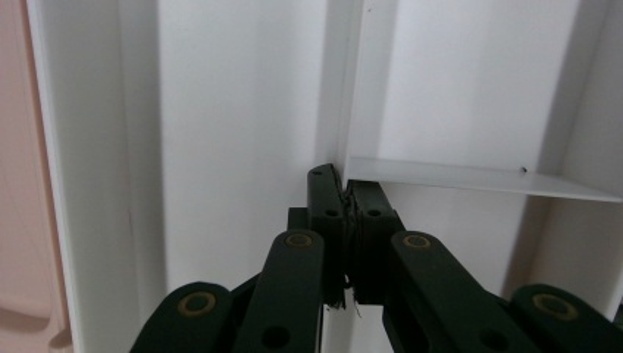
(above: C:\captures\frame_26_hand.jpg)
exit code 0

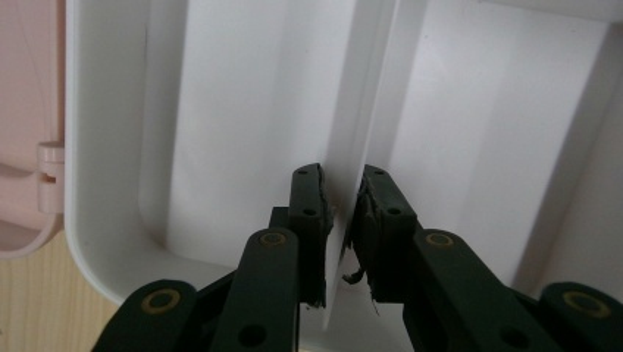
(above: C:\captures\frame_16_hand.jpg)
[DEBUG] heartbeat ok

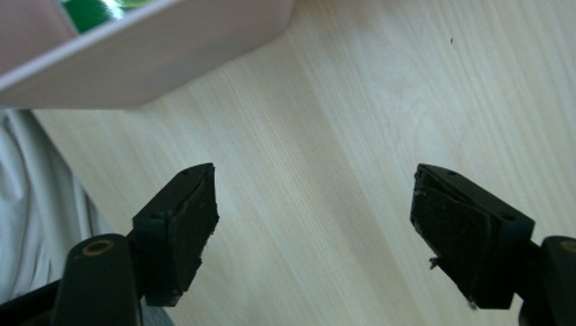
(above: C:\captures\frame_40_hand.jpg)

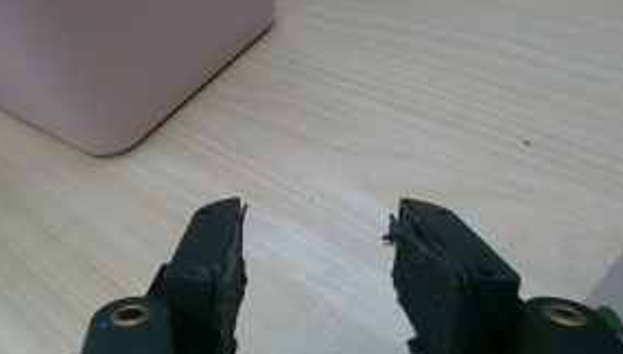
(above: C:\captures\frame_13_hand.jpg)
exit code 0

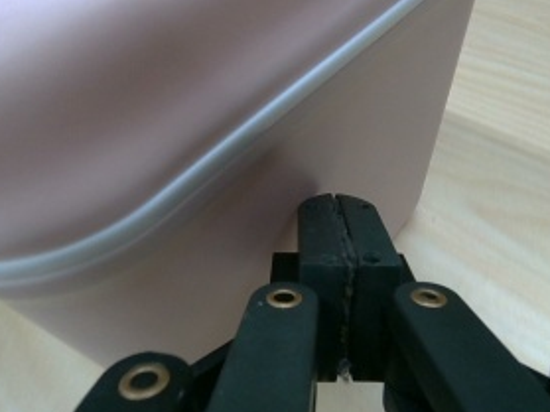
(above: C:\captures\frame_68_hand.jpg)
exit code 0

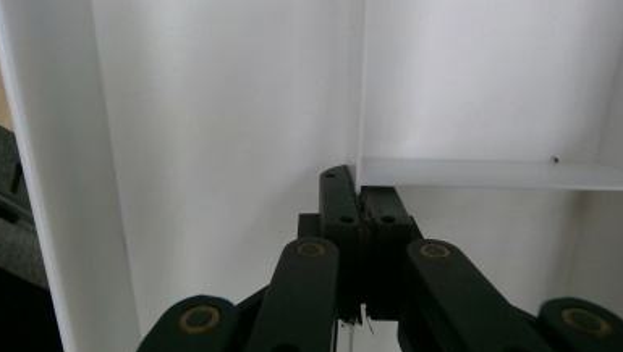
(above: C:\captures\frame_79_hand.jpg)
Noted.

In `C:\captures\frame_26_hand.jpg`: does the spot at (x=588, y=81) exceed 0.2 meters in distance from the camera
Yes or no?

No.

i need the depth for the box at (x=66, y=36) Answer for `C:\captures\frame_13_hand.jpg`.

Approximately 0.179 meters.

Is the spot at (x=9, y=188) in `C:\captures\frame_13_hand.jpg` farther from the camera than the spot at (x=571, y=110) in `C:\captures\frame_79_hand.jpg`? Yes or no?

Yes.

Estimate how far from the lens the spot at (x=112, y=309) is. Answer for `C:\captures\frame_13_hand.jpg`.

Approximately 0.068 meters.

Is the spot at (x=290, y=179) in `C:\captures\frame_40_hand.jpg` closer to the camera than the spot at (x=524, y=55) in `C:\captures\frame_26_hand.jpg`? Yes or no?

No.

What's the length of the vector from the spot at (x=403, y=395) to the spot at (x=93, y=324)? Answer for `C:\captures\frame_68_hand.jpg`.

Approximately 0.058 meters.

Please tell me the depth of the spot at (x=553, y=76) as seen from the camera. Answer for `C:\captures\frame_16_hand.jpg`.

Approximately 0.148 meters.

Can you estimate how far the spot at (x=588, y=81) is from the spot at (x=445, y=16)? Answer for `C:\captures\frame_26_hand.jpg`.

Approximately 0.069 meters.

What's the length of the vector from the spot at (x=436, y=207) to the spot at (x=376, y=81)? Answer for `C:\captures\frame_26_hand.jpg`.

Approximately 0.071 meters.

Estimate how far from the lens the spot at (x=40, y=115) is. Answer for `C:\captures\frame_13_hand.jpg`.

Approximately 0.220 meters.

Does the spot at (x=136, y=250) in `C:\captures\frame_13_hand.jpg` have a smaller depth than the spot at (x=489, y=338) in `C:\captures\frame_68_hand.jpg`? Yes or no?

No.

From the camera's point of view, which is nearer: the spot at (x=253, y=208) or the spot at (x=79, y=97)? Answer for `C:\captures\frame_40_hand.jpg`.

The spot at (x=79, y=97).

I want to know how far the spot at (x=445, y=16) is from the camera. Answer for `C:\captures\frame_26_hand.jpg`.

Approximately 0.121 meters.

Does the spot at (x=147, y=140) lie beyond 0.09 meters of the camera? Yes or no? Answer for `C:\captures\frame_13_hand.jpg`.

Yes.

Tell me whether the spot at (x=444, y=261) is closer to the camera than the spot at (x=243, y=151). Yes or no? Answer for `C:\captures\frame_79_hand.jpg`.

Yes.

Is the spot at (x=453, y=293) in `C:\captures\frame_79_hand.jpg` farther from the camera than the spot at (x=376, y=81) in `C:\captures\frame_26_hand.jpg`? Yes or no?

No.

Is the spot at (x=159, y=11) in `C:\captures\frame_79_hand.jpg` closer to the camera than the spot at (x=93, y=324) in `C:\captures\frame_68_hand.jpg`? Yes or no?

No.

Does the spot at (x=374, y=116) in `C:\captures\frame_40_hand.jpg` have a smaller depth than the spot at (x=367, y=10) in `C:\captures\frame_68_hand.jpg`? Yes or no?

No.

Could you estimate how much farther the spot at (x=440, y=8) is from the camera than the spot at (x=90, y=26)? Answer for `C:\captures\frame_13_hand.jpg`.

Approximately 0.105 meters.

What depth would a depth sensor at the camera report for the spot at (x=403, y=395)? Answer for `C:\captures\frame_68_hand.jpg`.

Approximately 0.072 meters.

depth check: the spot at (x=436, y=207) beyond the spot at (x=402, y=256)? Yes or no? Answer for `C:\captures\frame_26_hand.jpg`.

Yes.

